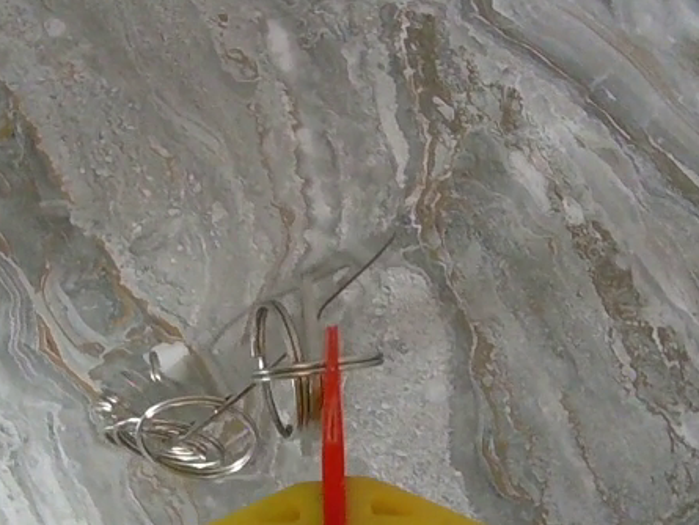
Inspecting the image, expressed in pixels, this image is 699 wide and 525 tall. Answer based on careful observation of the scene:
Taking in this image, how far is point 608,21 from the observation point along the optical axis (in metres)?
0.40

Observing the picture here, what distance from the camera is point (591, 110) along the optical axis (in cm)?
37.8

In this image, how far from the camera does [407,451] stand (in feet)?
0.94

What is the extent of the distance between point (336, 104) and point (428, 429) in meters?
0.17

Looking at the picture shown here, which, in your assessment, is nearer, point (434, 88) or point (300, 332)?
point (300, 332)

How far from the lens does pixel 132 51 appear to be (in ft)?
1.02

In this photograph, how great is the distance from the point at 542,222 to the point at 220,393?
0.20 meters

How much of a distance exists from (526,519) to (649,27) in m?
0.32

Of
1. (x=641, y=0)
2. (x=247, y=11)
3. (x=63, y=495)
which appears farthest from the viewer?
(x=641, y=0)

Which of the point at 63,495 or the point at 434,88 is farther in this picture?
the point at 434,88

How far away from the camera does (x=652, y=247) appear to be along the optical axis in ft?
1.18

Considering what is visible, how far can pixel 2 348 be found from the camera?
25.4 centimetres

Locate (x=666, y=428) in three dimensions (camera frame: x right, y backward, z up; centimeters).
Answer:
(16.8, -32.6, -8.8)

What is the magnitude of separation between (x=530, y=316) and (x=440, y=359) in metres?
0.06

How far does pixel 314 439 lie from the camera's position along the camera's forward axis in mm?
277

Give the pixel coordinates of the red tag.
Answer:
(330, 406)

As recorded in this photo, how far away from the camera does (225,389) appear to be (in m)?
0.27

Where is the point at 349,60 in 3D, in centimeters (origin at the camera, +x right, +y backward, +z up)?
(0.0, -34.4, 11.2)
